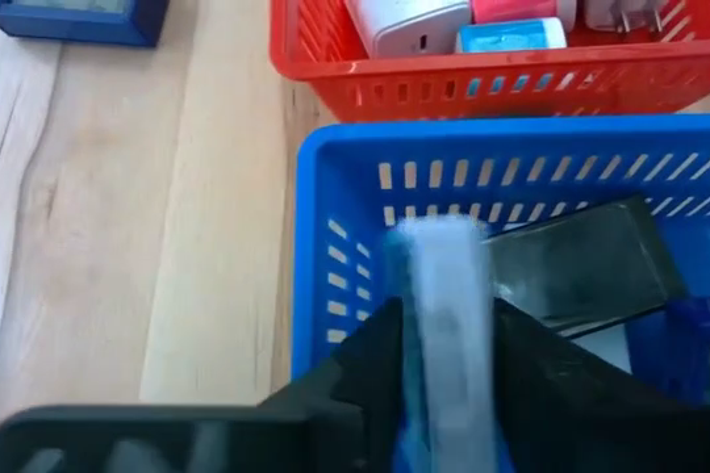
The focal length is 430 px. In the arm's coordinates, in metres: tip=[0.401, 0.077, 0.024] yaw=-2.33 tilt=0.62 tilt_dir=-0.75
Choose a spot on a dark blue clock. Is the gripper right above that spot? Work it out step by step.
Dark blue clock: at (112, 21)
Where the gripper would land: (446, 314)
Gap right in the picture: about -0.126 m
Gap up in the picture: about 0.116 m
Picture right, in the arm's axes = (cos(yaw), sin(yaw)) = (cos(-2.33), sin(-2.33)) = (-0.688, -0.725)
Picture up, in the arm's axes = (-sin(yaw), cos(yaw)) = (0.725, -0.688)
Move = gap right * picture right + gap up * picture up = -0.126 * (-0.688, -0.725) + 0.116 * (0.725, -0.688) = (0.171, 0.012) m
New position = tip + move = (0.401, 0.077) + (0.171, 0.012) = (0.572, 0.089) m
Length of the move = sqrt(0.171^2 + 0.012^2) = 0.171 m
Lined up (within 0.02 m)? 0.171 >= 0.02, so no
